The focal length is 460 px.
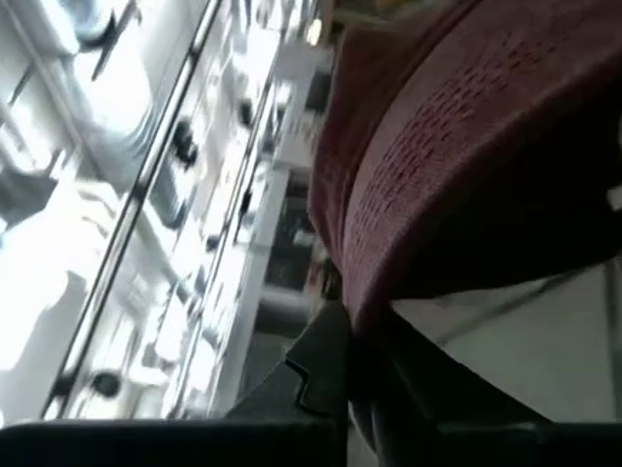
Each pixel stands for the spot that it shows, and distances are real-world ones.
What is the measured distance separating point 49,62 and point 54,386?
1.694m

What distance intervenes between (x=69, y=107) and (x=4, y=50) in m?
0.501

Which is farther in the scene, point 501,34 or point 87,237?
point 87,237

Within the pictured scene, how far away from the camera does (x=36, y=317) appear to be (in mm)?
2280

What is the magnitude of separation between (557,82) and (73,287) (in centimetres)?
287.1

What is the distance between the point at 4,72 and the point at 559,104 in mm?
2879

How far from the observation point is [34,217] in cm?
217.0

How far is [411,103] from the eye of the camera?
96 millimetres

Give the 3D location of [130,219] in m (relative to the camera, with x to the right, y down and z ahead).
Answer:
(-1.036, -0.082, 2.678)

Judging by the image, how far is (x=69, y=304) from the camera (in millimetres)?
2525

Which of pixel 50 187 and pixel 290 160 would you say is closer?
pixel 50 187

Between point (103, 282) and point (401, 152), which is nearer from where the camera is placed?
point (401, 152)

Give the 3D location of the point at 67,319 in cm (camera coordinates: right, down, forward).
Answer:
(-131.1, 46.2, 249.9)

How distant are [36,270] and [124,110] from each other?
48.58 inches

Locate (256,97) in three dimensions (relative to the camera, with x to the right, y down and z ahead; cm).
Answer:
(-52.5, -130.0, 447.7)

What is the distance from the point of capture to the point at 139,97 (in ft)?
10.004

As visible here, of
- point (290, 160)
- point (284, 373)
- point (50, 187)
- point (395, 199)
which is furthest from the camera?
point (290, 160)

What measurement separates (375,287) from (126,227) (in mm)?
2769

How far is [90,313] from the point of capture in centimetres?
241.5

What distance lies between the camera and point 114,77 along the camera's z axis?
2.806 m

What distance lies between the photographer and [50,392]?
2.242 meters

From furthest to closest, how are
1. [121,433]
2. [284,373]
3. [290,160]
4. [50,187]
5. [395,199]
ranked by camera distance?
[290,160], [50,187], [395,199], [284,373], [121,433]

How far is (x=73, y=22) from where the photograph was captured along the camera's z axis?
2.429 m
